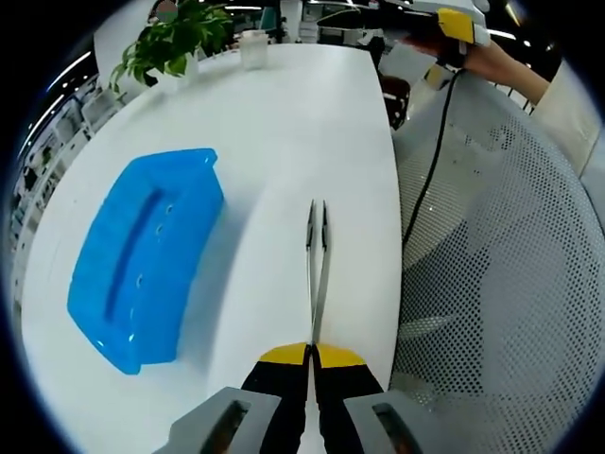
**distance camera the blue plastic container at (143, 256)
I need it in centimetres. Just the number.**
13.8

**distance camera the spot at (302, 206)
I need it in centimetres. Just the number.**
17.4

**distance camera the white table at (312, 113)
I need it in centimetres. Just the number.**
25.6

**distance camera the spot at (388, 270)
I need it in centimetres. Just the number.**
15.2

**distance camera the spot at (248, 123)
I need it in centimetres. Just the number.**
23.9

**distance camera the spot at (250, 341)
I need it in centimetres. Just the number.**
12.2

